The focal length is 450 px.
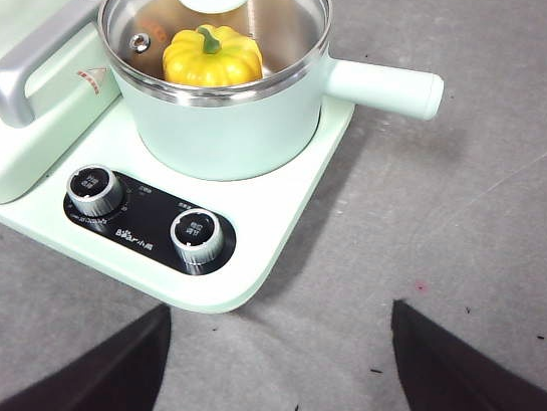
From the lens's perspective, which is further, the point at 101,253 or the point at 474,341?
the point at 474,341

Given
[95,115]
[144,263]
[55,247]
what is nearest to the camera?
[144,263]

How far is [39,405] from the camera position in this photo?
2.96 inches

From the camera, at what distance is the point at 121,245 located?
317 millimetres

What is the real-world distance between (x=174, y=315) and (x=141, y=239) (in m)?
0.07

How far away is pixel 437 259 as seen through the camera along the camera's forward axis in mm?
372

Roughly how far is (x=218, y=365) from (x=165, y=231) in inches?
4.09

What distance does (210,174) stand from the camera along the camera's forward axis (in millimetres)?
339

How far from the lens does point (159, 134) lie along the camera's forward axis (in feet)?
1.05

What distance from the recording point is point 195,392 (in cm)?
31.8

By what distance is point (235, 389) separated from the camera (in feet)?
1.04

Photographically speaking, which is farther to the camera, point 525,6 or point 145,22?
point 525,6

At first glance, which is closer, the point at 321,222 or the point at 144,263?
the point at 144,263

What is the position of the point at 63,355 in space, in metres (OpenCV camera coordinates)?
(-0.153, 0.109, 0.332)

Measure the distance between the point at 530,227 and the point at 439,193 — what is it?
3.12 inches

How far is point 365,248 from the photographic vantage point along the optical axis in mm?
378

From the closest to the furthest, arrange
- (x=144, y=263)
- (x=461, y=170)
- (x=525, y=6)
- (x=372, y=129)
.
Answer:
(x=144, y=263), (x=461, y=170), (x=372, y=129), (x=525, y=6)

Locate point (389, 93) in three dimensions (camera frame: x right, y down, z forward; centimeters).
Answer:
(8.1, -7.8, 31.5)

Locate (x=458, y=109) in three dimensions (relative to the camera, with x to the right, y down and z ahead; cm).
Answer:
(18.9, -9.9, 46.3)

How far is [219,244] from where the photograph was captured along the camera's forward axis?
1.006ft

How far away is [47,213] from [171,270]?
10.5cm

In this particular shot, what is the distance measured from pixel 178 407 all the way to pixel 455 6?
0.54 m

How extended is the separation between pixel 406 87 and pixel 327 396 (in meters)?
0.22
